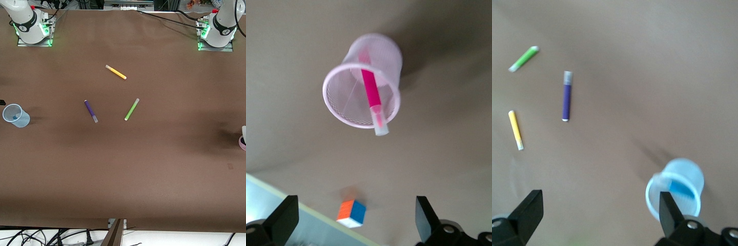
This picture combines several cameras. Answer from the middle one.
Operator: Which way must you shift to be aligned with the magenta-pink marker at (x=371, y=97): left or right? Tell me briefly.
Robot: Relative to the end effector, the magenta-pink marker at (x=371, y=97) falls on the right.
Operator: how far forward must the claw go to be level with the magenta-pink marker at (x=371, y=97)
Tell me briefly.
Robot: The gripper's remaining advance to be level with the magenta-pink marker at (x=371, y=97) is 8.7 cm.
